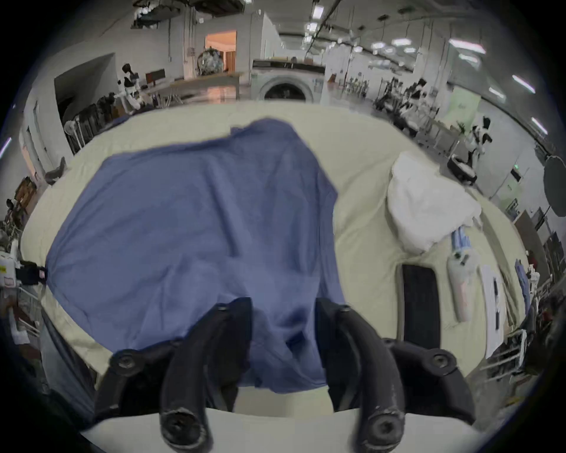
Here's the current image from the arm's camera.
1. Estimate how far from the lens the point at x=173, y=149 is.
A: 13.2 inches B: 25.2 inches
A
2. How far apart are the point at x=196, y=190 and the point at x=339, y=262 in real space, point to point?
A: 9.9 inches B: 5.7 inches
A
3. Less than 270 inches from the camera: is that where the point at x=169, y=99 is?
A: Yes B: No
A
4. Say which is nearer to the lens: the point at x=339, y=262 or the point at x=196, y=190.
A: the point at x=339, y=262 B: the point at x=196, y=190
A
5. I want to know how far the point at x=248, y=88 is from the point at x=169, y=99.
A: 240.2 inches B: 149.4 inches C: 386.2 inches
B
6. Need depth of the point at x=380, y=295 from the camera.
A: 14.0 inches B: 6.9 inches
B
